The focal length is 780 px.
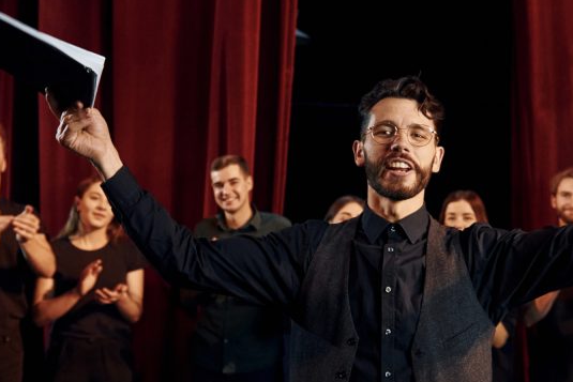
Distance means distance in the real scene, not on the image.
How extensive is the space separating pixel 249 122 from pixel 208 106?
0.23m

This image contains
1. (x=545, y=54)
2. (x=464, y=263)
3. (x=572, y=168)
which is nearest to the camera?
(x=464, y=263)

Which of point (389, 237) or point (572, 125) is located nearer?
point (389, 237)

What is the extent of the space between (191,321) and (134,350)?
0.30m

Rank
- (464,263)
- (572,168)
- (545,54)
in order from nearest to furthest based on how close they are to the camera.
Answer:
(464,263) → (572,168) → (545,54)

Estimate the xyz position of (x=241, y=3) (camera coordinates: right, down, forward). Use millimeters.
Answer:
(-193, -828, 3566)

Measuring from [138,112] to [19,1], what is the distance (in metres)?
0.80

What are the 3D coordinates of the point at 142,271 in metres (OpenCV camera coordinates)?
(-0.59, 0.34, 3.32)

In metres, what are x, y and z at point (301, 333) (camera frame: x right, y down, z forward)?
(0.03, 0.28, 1.54)

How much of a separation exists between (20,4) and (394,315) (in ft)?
9.93

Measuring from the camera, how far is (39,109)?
12.3 ft

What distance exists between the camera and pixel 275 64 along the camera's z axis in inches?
144

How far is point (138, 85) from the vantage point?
367 centimetres

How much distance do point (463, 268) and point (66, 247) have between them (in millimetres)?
2051

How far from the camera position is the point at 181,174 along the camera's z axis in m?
3.69

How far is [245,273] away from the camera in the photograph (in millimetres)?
1526

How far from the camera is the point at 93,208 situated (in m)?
3.12

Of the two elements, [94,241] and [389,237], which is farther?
[94,241]

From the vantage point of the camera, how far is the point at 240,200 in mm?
3073

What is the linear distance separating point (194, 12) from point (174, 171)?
0.73 m

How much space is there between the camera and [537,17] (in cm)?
343

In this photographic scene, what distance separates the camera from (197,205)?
12.0 ft

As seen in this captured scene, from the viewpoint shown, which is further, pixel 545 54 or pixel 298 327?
pixel 545 54
